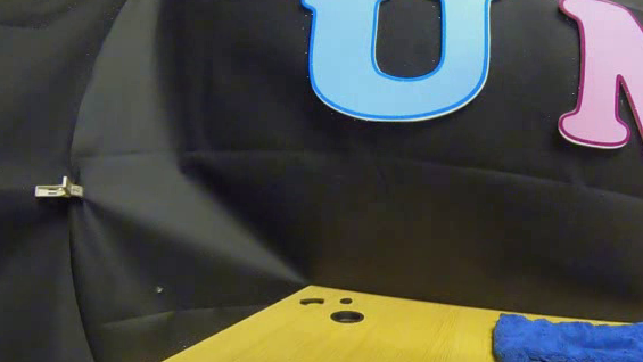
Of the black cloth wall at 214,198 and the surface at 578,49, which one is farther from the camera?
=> It's the black cloth wall at 214,198.
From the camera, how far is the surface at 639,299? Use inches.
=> 17.0 inches, roughly.
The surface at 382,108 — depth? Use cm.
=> Looks like 59.4 centimetres.
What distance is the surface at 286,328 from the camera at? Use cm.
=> Around 54.6 centimetres.
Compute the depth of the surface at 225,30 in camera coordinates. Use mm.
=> Depth: 715 millimetres.
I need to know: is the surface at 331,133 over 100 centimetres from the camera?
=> No.
